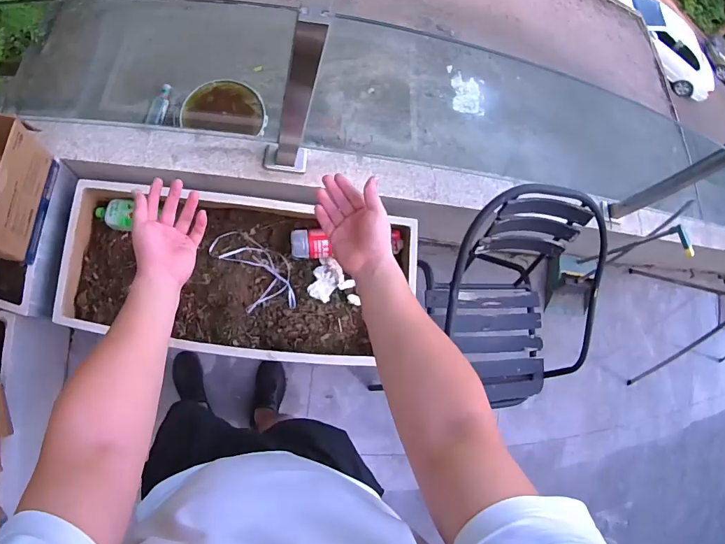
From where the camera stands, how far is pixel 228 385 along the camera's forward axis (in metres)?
1.452

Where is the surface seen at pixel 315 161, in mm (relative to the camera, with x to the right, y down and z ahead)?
(-130, -312, 1181)

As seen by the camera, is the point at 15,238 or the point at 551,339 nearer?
the point at 15,238

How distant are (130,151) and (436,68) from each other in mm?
1577

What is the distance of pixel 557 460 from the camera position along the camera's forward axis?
1757 mm

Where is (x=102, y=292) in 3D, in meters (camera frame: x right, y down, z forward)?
(-0.761, 0.083, 1.107)

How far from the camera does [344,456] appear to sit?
707 mm

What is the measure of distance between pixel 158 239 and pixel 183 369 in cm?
98.9

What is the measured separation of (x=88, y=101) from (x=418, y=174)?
1249 mm

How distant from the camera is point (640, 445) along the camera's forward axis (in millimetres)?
1800

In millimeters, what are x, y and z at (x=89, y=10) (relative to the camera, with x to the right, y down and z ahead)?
(-1158, -1122, 1324)

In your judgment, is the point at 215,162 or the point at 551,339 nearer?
the point at 215,162

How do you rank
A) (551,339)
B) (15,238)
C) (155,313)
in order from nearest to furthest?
(155,313)
(15,238)
(551,339)

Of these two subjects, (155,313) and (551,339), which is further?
(551,339)

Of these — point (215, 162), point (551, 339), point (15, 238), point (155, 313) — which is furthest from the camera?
point (551, 339)

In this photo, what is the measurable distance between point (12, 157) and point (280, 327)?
87.0 cm

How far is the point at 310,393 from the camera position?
1.551 meters

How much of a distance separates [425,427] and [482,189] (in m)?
1.046

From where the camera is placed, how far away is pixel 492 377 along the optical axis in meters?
1.294

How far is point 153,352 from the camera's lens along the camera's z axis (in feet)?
1.423

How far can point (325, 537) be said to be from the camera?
30.3cm

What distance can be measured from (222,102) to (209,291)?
641 mm

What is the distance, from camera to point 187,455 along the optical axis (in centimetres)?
61.1
